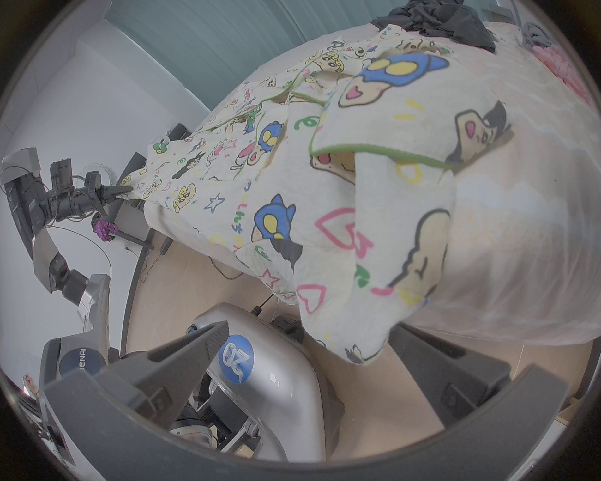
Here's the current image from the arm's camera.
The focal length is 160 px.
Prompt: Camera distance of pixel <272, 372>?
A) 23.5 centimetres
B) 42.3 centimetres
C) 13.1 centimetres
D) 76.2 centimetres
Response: A

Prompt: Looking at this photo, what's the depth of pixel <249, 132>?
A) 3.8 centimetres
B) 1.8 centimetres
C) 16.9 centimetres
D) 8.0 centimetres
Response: C

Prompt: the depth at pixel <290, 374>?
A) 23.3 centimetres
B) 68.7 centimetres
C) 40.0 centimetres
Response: A

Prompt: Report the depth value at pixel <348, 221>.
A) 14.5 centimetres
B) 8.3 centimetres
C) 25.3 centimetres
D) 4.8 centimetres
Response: B

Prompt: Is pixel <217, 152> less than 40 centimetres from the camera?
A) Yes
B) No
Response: A

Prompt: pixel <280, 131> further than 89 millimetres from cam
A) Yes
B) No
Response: A

